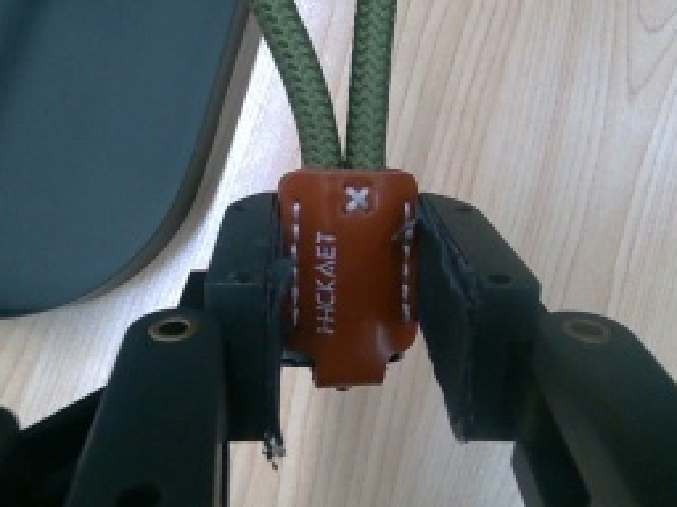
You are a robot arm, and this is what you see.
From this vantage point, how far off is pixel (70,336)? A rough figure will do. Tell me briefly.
23 centimeters, roughly.
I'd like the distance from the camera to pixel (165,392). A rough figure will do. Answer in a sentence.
The depth is 6 centimeters.
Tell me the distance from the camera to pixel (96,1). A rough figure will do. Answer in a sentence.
The depth is 24 centimeters.
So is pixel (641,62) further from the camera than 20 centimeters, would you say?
Yes
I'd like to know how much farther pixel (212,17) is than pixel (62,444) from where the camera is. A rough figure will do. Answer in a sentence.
Depth difference is 17 centimeters.
